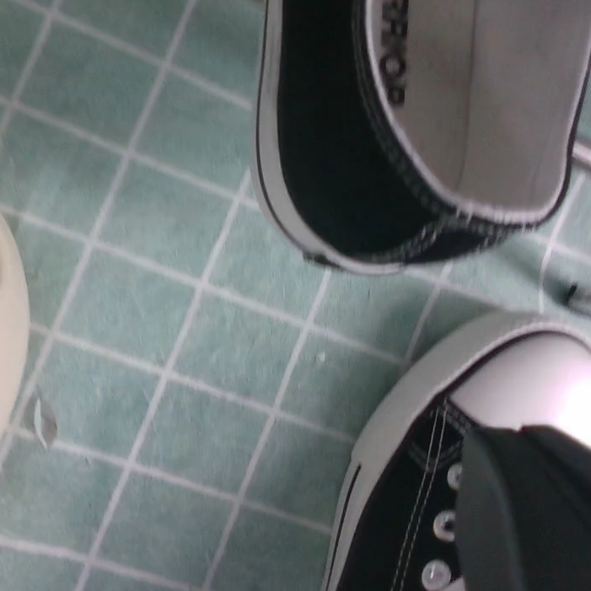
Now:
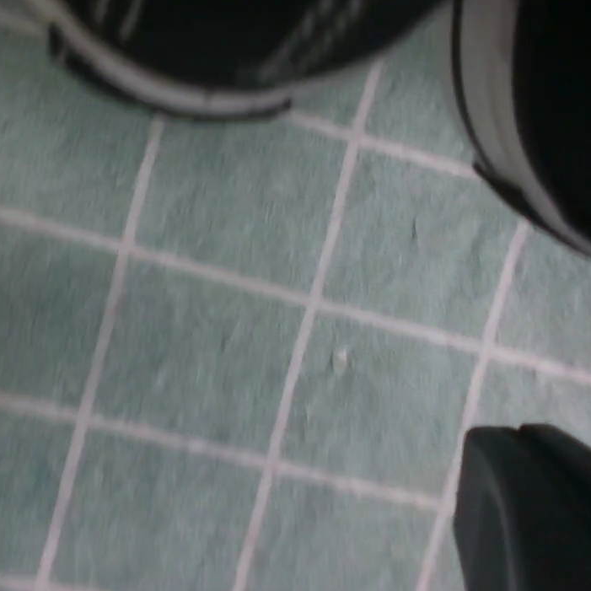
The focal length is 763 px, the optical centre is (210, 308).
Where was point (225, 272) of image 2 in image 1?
[258, 302]
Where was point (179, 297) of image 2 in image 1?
[230, 314]
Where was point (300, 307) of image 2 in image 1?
[299, 327]
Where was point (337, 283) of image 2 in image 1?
[322, 317]
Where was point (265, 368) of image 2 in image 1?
[276, 363]
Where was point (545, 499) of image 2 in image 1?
on the gripper
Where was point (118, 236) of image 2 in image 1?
[199, 278]
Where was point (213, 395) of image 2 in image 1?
[244, 375]
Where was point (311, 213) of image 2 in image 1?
[311, 274]
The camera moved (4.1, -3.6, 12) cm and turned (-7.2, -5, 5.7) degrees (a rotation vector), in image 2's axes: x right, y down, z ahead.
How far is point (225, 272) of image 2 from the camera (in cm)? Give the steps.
Match in image 1: (258, 302)
Lens distortion: small
Without the rotation = (258, 302) rotated by (7.2, 5, -5.7) degrees = (320, 197)
Disparity in x = 320 − 225 = 95 px
Pixels from centre = 320 − 210 = 110 px
Depth = (focal length × move right − pixels from centre × move ahead) ÷ disparity = (763 × 4.1 − 110 × 12) ÷ 95 = (3128.3 − 1320) ÷ 95 = 1808.3 ÷ 95 = 19.0 cm
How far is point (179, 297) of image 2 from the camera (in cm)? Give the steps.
Match in image 1: (230, 314)
Lens distortion: small
Without the rotation = (230, 314) rotated by (7.2, 5, -5.7) degrees = (293, 212)
Disparity in x = 293 − 179 = 114 px
Pixels from centre = 293 − 210 = 83 px
Depth = (focal length × move right − pixels from centre × move ahead) ÷ disparity = (763 × 4.1 − 83 × 12) ÷ 114 = (3128.3 − 996) ÷ 114 = 2132.3 ÷ 114 = 18.7 cm
